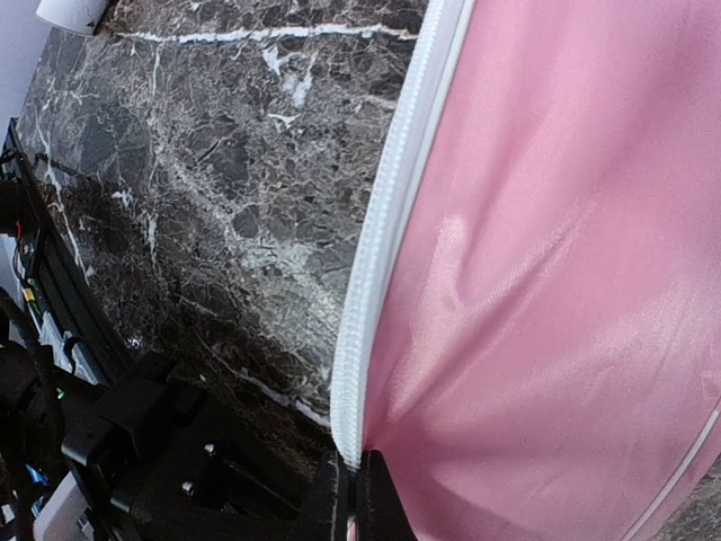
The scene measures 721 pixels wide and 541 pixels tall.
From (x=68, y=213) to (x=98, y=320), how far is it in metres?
0.10

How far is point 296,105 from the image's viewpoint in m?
0.16

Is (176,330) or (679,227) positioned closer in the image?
(679,227)

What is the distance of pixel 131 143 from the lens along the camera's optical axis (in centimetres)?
22.3

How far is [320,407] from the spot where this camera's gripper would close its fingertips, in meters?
0.07

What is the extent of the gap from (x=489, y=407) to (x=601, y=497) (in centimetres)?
5.3

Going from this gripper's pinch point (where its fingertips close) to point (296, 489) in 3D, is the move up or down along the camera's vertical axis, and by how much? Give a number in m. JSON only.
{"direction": "down", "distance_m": 0.037}

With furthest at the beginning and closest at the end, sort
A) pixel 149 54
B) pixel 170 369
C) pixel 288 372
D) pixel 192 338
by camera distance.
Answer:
pixel 149 54
pixel 192 338
pixel 288 372
pixel 170 369

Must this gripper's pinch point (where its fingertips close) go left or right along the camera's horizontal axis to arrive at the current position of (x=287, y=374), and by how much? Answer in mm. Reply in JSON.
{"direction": "left", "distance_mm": 28}

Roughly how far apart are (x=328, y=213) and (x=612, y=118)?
0.11 m

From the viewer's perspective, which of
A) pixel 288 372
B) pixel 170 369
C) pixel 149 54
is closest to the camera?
pixel 170 369

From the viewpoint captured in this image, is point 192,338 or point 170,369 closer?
point 170,369

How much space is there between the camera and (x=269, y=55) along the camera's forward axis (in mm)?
169

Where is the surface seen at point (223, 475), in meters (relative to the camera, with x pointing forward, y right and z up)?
(0.132, -0.050, -0.080)

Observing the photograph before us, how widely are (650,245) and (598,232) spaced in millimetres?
17

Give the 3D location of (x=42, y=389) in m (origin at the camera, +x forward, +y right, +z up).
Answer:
(0.127, -0.136, -0.052)

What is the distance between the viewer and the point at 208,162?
0.19m

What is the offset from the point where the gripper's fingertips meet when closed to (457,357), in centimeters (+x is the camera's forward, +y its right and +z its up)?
(1.9, 3.2, 2.6)

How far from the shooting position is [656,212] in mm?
89

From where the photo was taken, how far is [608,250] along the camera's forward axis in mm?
95

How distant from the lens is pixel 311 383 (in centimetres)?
16.3

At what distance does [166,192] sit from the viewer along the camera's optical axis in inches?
8.03

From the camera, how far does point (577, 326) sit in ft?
0.33

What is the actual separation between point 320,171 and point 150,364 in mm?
106

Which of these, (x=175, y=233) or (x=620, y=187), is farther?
(x=175, y=233)

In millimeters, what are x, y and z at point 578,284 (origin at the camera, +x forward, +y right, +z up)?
(99, 66, -4)

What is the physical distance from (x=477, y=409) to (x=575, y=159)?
0.266 feet
